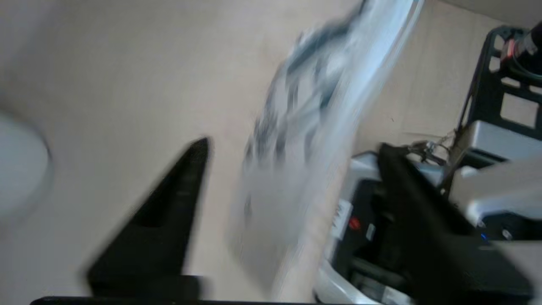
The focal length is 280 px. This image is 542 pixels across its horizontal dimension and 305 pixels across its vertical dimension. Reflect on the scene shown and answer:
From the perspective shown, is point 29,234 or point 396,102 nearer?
point 29,234

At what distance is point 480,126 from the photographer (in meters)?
0.45

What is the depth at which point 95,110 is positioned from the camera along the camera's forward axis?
0.28 metres

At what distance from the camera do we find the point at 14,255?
0.23 meters

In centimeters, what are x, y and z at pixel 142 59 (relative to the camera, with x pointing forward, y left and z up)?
(29.9, 13.9, 10.6)

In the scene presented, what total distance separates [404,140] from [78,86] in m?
1.07

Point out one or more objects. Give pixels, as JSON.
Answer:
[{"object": "blurred bag", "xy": [305, 106]}]

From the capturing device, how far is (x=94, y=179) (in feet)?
0.85

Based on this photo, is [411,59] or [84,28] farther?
[411,59]

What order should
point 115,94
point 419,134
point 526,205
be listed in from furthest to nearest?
point 419,134 > point 526,205 > point 115,94

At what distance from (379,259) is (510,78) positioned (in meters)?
0.52

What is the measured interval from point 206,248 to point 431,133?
43.95 inches

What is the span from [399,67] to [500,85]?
742 mm

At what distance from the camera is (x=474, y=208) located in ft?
1.26

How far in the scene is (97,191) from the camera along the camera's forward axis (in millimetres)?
256

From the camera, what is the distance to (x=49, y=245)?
239 millimetres

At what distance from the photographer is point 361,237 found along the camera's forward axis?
0.77m

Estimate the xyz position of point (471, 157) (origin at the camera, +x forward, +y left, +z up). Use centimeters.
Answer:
(44.4, -32.9, -0.2)
